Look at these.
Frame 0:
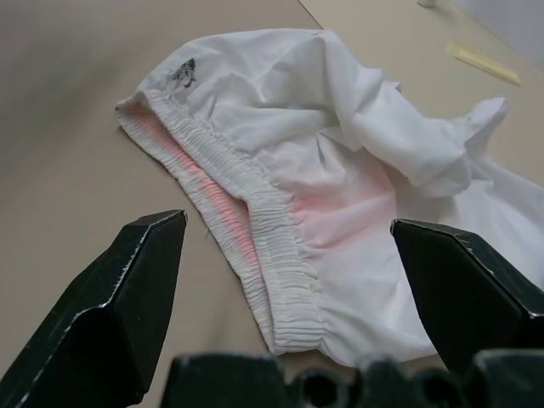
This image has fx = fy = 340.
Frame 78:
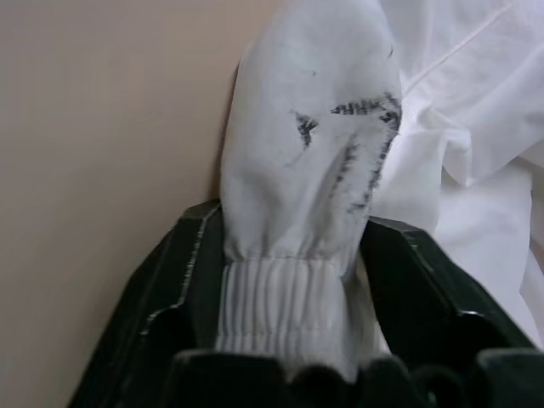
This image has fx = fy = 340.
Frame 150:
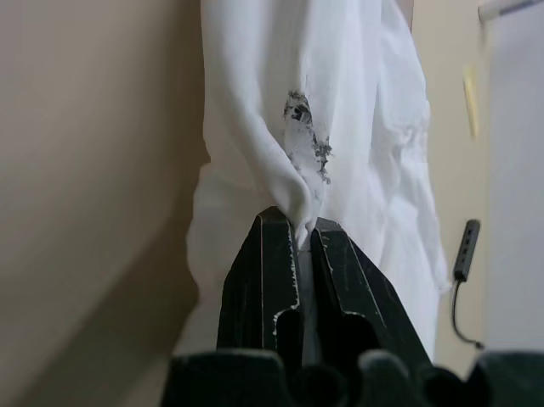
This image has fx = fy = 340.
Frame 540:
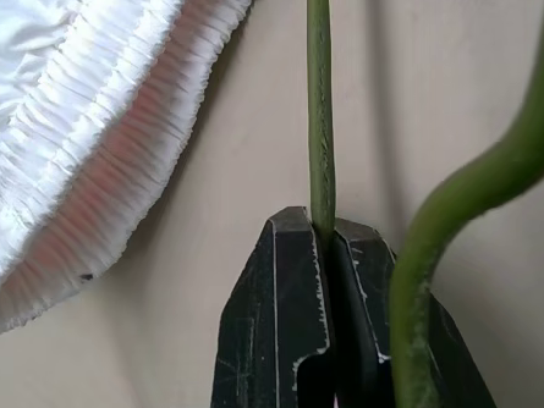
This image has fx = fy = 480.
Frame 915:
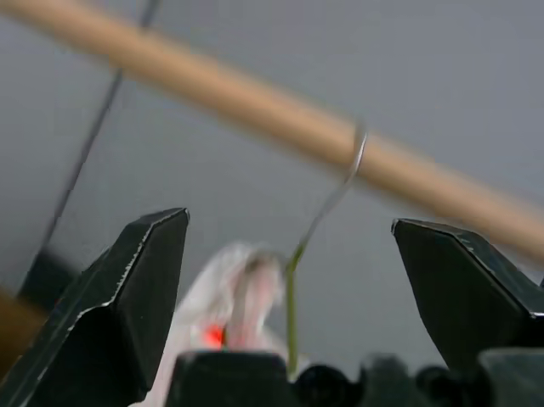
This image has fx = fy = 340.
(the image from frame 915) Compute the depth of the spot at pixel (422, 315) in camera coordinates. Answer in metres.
Looks like 0.090 m.
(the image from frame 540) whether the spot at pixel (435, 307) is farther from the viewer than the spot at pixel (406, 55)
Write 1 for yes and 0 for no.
0
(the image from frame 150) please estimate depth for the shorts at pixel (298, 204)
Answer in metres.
Close to 0.078 m.
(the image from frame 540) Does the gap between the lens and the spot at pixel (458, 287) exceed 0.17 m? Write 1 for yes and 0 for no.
0
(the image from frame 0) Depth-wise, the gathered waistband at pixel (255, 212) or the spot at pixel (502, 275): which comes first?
Looks like the spot at pixel (502, 275).
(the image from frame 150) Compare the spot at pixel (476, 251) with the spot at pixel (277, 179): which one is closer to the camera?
Going with the spot at pixel (277, 179).
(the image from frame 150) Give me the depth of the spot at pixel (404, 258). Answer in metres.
Approximately 0.237 m.
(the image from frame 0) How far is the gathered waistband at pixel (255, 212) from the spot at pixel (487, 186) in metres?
I'd say 0.224 m.
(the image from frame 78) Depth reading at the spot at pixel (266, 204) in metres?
Depth: 0.083 m.
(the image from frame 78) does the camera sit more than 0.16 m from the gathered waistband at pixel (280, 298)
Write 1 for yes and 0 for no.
0
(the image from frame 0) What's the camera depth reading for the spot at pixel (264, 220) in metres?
Close to 0.226 m.
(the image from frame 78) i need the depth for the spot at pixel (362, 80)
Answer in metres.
0.091 m or so.
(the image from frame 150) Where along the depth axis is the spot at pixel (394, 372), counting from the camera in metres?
The camera is 0.052 m from the spot at pixel (394, 372).
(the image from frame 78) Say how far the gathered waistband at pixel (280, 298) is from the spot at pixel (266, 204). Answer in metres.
Somewhere around 0.023 m.
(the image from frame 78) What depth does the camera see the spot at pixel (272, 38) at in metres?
About 0.095 m.
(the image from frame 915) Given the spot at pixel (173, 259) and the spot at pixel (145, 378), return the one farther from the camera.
Probably the spot at pixel (173, 259).
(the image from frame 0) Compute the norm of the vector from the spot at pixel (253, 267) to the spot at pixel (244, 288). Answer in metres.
Around 0.015 m.
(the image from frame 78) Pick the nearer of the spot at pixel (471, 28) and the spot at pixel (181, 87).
Should be the spot at pixel (181, 87).
